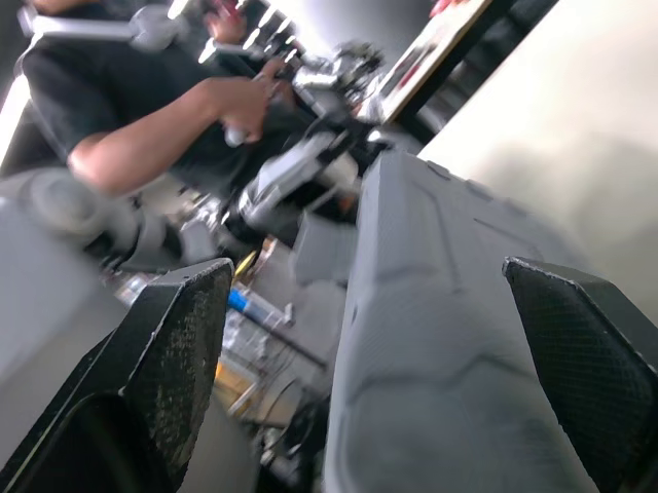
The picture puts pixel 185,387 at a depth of 7.2cm.
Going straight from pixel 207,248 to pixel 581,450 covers 41.3cm.
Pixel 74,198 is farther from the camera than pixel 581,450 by 26.2cm.
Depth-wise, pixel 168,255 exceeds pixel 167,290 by 36.2cm.
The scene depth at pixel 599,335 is 6.5cm.
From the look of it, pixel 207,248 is 44.2cm from the camera.
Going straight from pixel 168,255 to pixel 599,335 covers 42.8cm.
